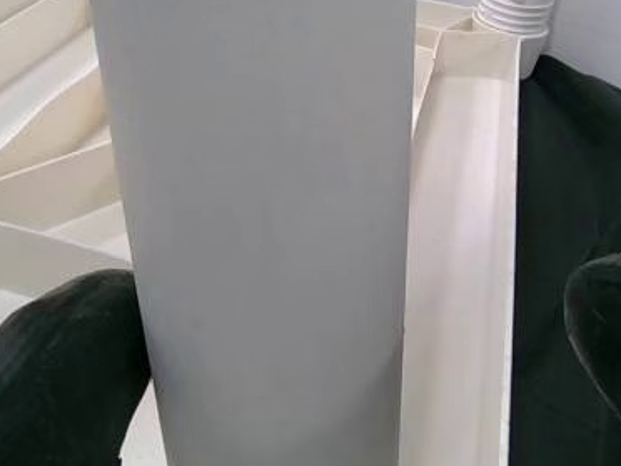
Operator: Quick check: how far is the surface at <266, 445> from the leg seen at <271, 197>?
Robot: 34 mm.
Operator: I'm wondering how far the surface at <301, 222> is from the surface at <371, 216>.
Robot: 10 mm.
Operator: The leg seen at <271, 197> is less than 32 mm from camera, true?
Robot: No.
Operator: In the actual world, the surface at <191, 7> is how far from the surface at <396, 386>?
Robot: 58 mm.
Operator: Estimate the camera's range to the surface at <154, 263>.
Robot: 80 mm.
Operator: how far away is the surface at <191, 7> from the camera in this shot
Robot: 65 mm.
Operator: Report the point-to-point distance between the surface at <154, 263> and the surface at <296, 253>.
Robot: 18 mm.
